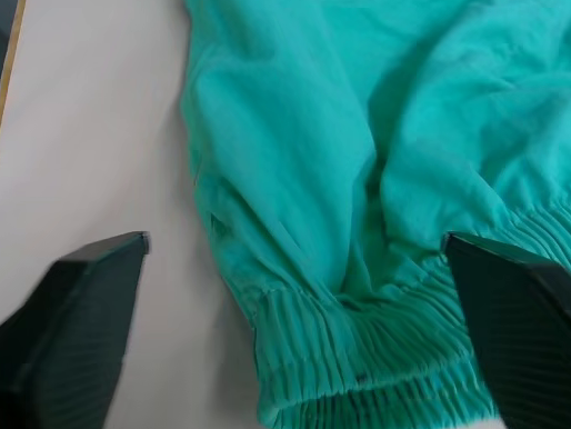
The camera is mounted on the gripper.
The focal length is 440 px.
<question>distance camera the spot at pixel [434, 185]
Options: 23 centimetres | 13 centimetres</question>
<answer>13 centimetres</answer>
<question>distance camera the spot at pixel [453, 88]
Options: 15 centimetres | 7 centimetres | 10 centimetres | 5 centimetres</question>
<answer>15 centimetres</answer>
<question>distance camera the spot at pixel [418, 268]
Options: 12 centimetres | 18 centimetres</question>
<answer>12 centimetres</answer>
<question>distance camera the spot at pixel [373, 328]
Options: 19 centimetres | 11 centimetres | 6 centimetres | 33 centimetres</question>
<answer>11 centimetres</answer>
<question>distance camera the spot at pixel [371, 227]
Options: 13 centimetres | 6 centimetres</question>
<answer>13 centimetres</answer>
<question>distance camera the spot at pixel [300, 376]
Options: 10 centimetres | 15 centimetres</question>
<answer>10 centimetres</answer>
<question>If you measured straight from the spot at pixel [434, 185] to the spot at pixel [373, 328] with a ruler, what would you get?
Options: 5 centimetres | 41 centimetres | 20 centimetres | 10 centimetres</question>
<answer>5 centimetres</answer>
